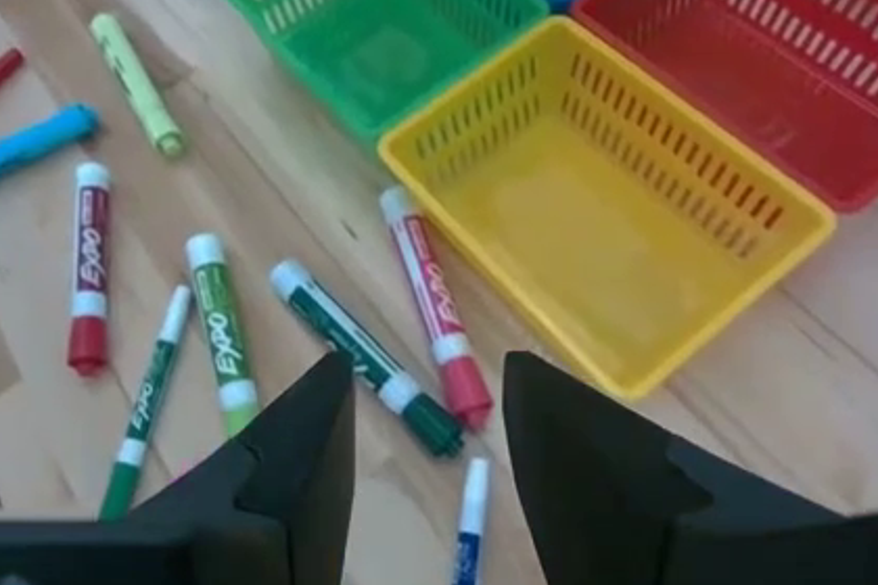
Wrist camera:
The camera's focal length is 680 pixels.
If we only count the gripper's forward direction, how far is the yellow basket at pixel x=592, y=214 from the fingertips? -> approx. 22.0 cm
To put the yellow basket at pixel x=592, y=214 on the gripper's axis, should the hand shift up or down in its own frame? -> down
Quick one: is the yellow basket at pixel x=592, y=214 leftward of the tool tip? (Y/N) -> N
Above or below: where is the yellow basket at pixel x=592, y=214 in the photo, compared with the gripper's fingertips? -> above
